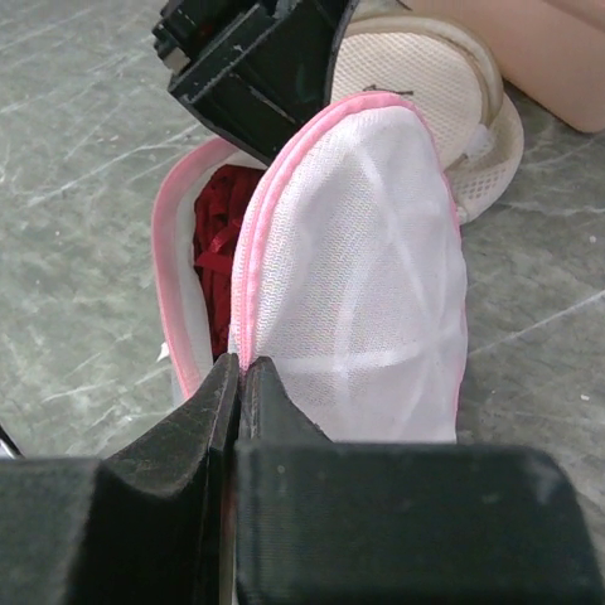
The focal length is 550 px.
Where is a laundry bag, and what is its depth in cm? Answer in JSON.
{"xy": [309, 257], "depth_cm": 14.8}
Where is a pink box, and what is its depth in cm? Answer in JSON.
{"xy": [595, 56], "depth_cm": 32.7}
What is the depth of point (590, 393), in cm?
30.3
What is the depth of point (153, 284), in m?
0.393
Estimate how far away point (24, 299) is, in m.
0.408
